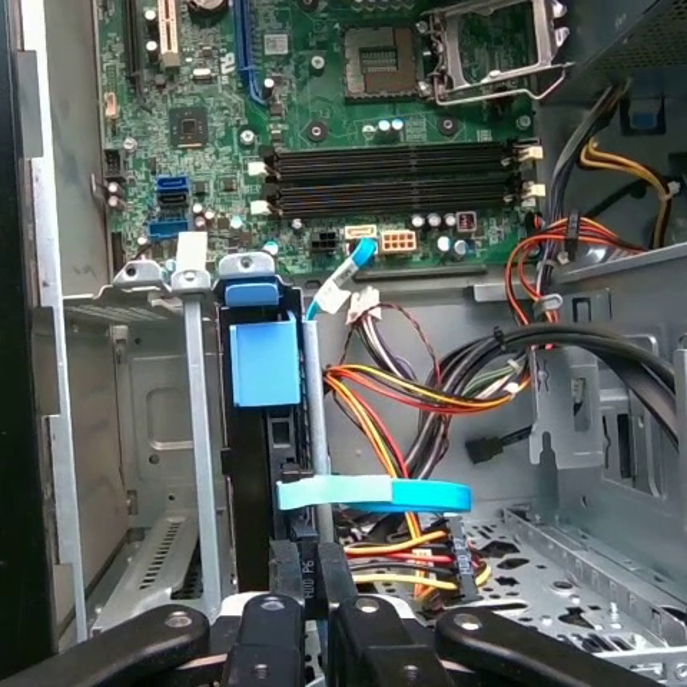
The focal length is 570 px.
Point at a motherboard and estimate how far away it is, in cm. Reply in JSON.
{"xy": [272, 125], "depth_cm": 32.0}
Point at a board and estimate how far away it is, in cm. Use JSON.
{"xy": [294, 32], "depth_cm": 32.1}
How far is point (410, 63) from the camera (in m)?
0.320
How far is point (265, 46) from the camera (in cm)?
32.1
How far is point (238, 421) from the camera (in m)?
0.182
